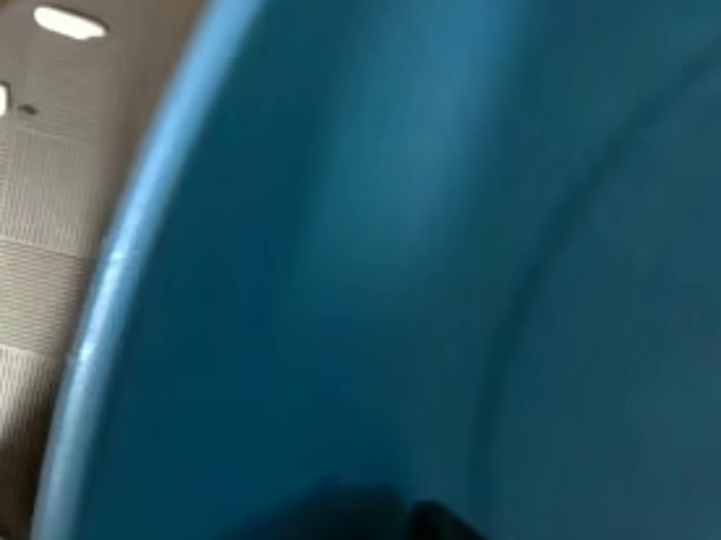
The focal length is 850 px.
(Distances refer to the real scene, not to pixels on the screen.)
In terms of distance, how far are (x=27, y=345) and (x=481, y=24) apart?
6.0cm

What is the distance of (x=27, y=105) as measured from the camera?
8.7 centimetres

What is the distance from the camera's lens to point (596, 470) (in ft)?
0.346

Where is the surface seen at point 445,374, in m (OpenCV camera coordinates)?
(0.009, 0.011, 0.097)

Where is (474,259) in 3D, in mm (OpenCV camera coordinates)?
(11, -1, 95)

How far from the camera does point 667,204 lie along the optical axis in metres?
0.100

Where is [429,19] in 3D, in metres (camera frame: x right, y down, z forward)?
(0.006, -0.024, 0.084)

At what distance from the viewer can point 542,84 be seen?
9.1 centimetres

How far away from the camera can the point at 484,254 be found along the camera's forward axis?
0.312 feet

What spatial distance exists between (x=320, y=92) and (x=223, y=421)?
0.110ft

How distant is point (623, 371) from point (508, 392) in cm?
1.3

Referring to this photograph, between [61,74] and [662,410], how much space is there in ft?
0.254

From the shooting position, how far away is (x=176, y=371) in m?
0.080

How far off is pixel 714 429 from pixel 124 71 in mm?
79

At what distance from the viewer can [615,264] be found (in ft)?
0.329

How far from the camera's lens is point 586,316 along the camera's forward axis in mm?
101

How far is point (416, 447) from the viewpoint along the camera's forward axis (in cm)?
9.8
